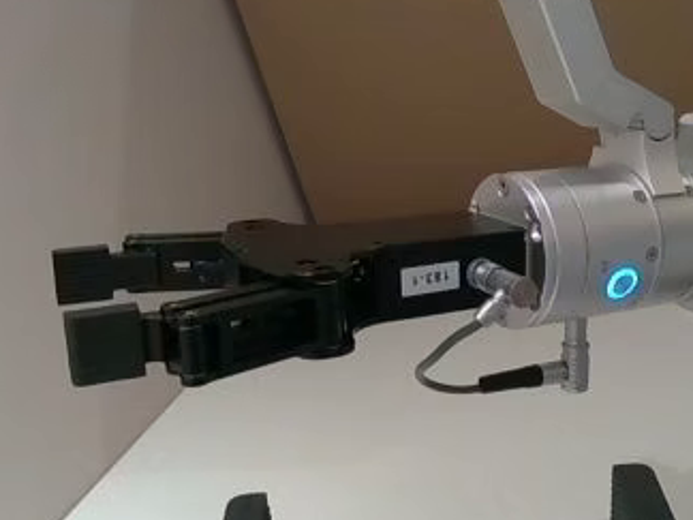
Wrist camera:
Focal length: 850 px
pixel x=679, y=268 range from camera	30 centimetres
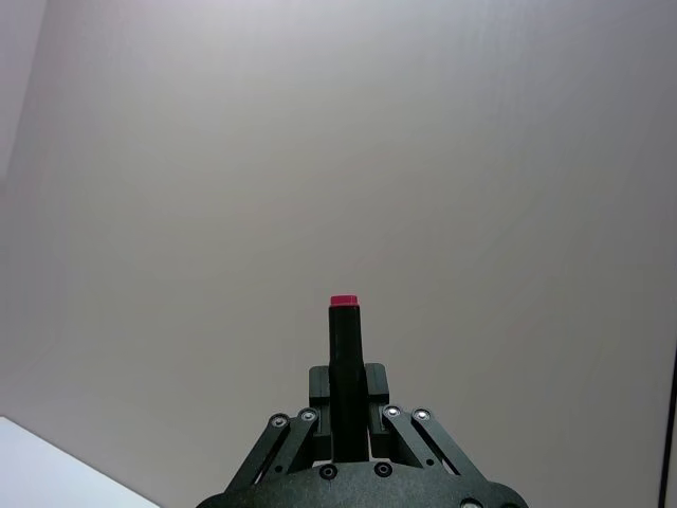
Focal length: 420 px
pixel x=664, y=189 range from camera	31 centimetres
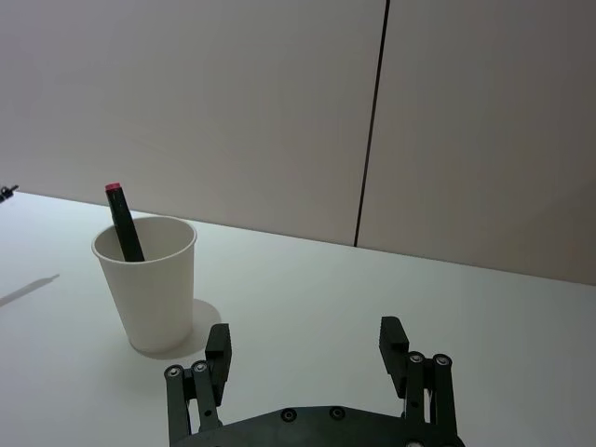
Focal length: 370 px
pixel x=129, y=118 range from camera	55 centimetres
